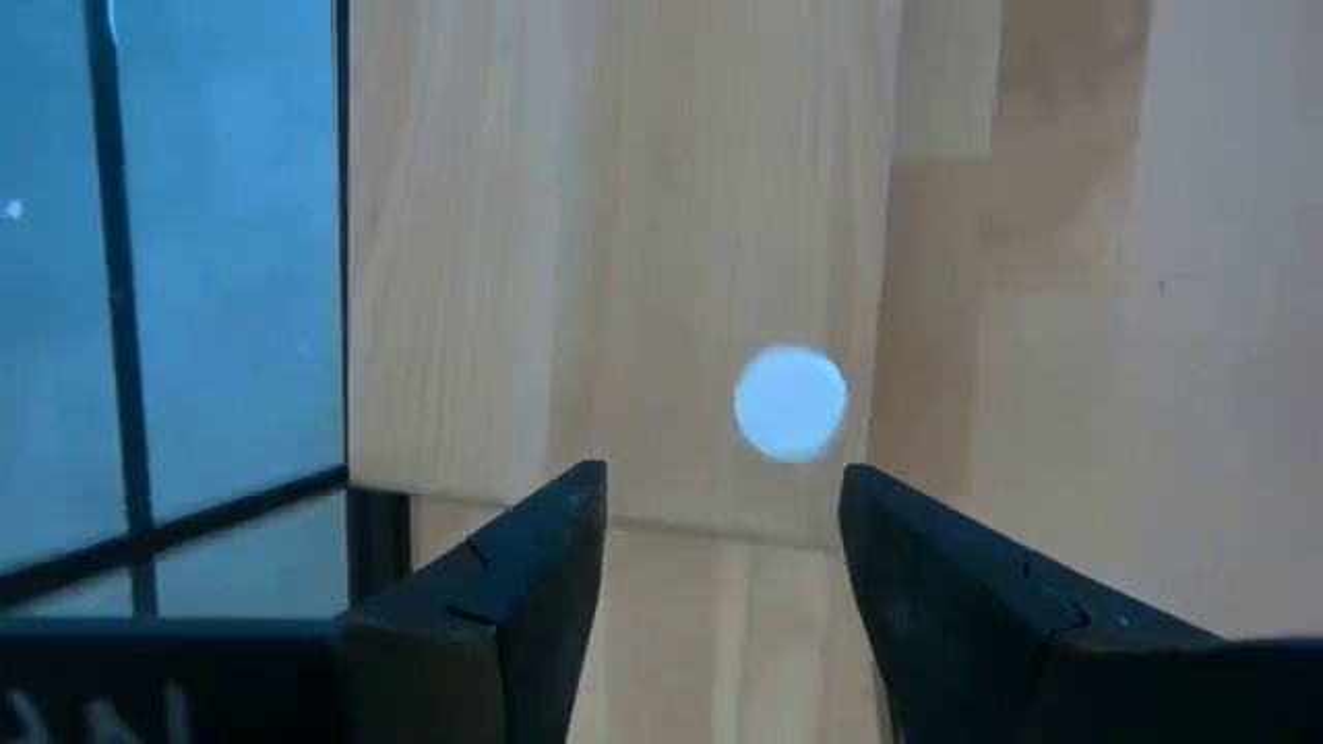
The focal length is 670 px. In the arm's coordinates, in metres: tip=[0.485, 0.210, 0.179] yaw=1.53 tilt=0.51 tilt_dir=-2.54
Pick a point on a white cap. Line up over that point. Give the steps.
White cap: pixel (792, 395)
Where the gripper would land: (779, 468)
Offset right in the image: about 0.003 m
Offset up in the image: about 0.018 m
Image right, in the arm's axes = (cos(yaw), sin(yaw)) = (cos(1.53), sin(1.53)) = (0.041, 0.999)
Image up, in the arm's axes = (-sin(yaw), cos(yaw)) = (-0.999, 0.041)
Move = offset right * image right + offset up * image up = 0.003 * (0.041, 0.999) + 0.018 * (-0.999, 0.041) = (-0.018, 0.004) m
New position = tip + move = (0.485, 0.210) + (-0.018, 0.004) = (0.467, 0.214) m
Length of the move = sqrt((-0.018)^2 + 0.004^2) = 0.018 m
Lined up before the move (within 0.02 m)? 0.018 < 0.02, so yes
